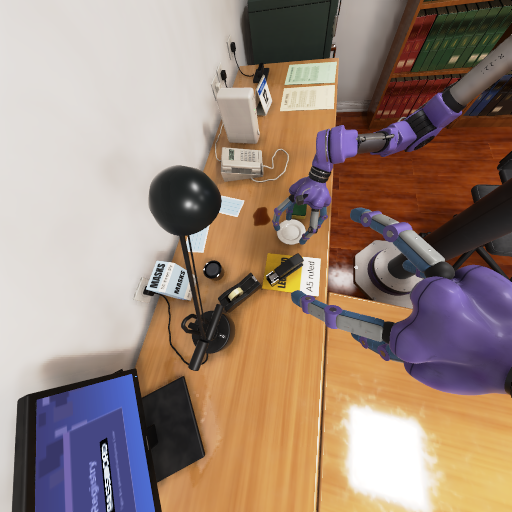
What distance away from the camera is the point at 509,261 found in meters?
1.342

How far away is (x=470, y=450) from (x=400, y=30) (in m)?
2.463

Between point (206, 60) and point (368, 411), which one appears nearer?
point (368, 411)

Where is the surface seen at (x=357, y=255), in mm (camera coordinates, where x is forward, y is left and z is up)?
(1466, -778, 4)

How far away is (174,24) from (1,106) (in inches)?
29.08

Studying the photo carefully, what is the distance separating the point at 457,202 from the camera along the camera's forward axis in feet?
5.091

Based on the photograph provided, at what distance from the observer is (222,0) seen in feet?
3.455

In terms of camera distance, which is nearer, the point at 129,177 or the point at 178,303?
the point at 129,177

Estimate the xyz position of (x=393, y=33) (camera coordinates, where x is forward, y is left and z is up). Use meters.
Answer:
(1.546, -1.112, 1.799)

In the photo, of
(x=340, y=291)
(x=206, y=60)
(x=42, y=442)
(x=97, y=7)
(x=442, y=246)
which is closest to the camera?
(x=42, y=442)

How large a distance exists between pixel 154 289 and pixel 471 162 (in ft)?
8.559

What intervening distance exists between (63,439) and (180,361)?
335 millimetres

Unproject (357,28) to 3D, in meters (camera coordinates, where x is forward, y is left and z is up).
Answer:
(1.554, -0.826, 1.850)

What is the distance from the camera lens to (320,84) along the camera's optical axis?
3.759 feet

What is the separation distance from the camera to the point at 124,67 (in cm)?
55.8

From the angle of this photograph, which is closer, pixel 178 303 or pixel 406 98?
pixel 178 303

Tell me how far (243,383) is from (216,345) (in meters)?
0.161

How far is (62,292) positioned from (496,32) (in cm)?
273.6

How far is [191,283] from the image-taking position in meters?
0.406

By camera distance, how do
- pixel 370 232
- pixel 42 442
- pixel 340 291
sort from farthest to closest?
1. pixel 370 232
2. pixel 340 291
3. pixel 42 442

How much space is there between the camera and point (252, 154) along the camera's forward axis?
0.980 m

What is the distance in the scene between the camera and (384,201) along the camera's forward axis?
1.649 m

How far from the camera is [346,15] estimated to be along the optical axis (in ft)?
4.930
